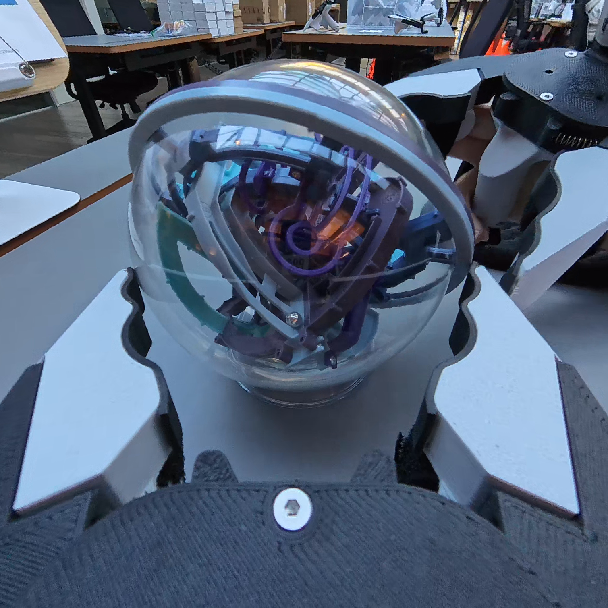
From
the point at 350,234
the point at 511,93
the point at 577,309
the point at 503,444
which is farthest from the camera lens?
the point at 577,309

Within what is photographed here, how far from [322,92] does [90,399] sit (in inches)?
4.40

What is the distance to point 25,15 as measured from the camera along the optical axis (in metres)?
0.300

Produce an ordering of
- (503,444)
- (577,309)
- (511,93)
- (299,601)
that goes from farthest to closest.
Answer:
(577,309), (511,93), (503,444), (299,601)

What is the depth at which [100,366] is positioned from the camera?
0.081m

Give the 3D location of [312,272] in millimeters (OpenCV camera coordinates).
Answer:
(3, -12, 118)

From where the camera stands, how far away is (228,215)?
11.2 centimetres

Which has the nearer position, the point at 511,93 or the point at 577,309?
the point at 511,93

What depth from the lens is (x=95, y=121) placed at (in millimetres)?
2057

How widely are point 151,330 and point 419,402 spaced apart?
198mm

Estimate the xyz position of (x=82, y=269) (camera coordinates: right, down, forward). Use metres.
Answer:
(-0.207, -0.034, 0.302)

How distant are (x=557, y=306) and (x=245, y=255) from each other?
0.921 feet

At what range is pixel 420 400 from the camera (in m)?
0.211

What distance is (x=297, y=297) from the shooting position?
0.120m

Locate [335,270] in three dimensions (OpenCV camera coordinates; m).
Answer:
(0.011, -0.013, 0.117)

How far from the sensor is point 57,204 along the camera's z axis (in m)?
0.382

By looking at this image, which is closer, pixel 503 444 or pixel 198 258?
pixel 503 444

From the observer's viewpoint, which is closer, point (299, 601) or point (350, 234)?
point (299, 601)

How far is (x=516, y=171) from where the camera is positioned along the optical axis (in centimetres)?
17.2

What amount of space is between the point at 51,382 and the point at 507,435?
0.100 m

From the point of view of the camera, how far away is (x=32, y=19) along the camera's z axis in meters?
0.305

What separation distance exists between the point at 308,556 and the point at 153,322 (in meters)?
0.241
